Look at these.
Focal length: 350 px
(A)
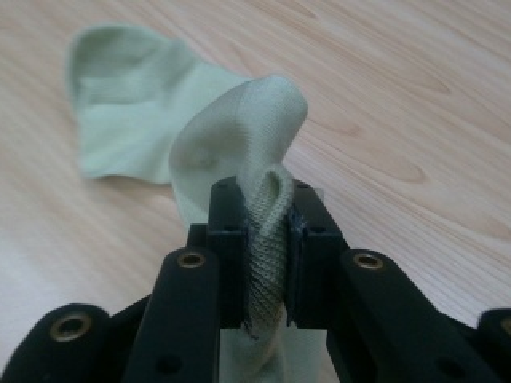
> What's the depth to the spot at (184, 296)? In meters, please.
0.060
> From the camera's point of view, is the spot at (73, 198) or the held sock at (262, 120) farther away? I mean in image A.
spot at (73, 198)
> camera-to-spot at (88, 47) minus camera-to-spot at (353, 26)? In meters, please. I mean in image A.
-0.060
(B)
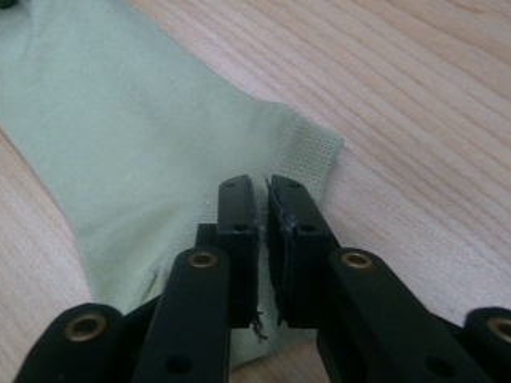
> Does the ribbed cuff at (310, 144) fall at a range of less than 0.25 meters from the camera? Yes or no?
Yes.
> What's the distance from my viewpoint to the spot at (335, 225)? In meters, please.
0.116
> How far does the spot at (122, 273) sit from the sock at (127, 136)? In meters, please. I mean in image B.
0.045
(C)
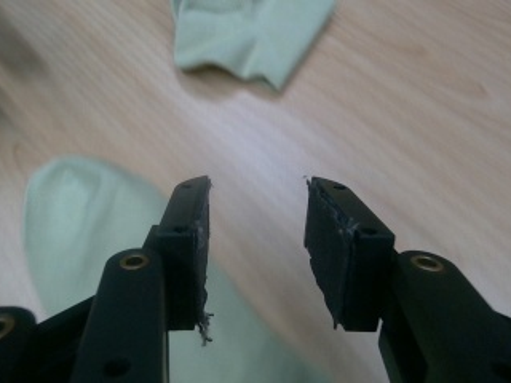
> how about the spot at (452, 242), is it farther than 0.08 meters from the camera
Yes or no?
Yes.
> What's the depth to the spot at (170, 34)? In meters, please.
0.222
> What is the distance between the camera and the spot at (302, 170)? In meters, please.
0.189
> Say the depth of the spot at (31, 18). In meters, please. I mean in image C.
0.223
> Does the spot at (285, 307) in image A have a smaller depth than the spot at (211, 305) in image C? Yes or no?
Yes.
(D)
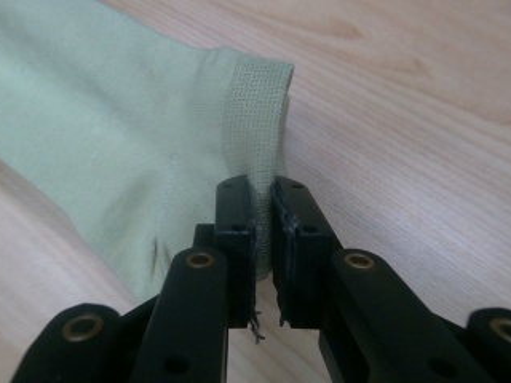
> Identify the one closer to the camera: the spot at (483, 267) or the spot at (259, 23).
spot at (483, 267)
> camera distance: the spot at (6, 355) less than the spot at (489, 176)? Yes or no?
Yes.
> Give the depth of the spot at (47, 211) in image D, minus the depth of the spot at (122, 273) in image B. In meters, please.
0.066
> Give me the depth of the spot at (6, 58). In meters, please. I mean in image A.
0.208
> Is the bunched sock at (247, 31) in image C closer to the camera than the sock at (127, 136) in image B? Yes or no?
No.
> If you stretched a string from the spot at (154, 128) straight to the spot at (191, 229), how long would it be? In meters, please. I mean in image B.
0.039
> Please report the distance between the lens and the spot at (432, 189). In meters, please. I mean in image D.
0.165
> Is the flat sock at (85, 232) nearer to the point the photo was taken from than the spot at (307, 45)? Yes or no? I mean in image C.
Yes.
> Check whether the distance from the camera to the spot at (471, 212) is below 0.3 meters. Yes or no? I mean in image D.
Yes.
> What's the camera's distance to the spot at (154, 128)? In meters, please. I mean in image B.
0.111
